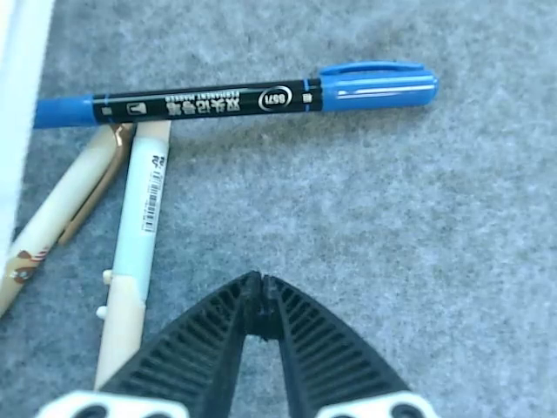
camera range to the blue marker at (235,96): 5.1 inches
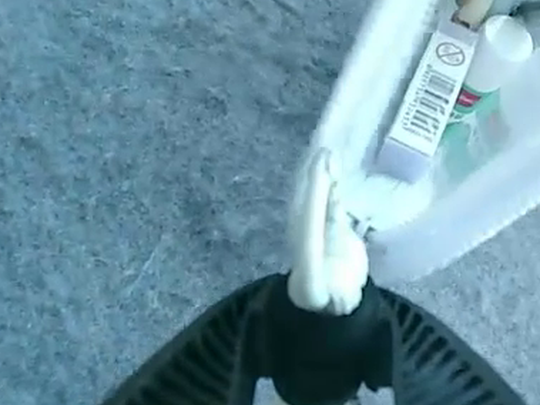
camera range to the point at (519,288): 11.6 inches
